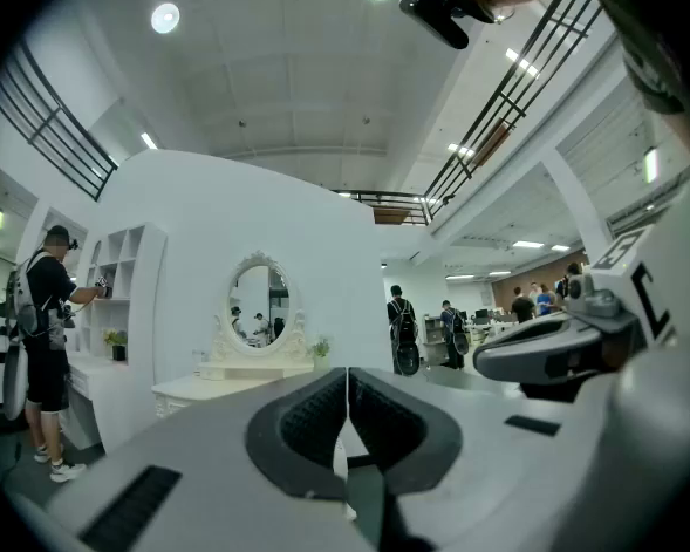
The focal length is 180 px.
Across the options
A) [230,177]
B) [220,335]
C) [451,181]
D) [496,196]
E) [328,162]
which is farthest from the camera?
[328,162]

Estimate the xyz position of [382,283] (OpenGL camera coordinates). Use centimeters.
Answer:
(27.8, -5.2, -128.6)

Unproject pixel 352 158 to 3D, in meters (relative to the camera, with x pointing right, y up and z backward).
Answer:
(0.225, 3.674, -4.933)

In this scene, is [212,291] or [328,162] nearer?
[212,291]

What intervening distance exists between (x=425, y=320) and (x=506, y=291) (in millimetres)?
3111

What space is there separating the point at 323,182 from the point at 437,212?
12.747 feet

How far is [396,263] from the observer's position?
4.353m

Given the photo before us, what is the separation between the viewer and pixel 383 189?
19.380 ft

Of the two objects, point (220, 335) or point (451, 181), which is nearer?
point (220, 335)

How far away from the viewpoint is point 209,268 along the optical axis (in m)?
1.122

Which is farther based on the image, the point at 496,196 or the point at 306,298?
the point at 496,196

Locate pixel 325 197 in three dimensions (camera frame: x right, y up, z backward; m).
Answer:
(-0.172, 0.683, -1.450)

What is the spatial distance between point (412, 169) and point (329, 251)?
5080mm

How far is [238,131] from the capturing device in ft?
11.317

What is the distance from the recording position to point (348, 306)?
1.190 m

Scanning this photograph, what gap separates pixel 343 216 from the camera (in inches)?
55.71

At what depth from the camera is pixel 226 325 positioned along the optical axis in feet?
3.345

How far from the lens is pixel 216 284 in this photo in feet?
3.604

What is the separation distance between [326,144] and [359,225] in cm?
463.1

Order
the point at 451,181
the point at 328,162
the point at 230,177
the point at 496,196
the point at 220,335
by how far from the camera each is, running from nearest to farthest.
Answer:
the point at 220,335 → the point at 230,177 → the point at 496,196 → the point at 451,181 → the point at 328,162

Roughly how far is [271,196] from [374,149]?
4852 mm

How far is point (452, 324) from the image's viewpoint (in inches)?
126.79

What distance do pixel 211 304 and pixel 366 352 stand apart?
1125 mm
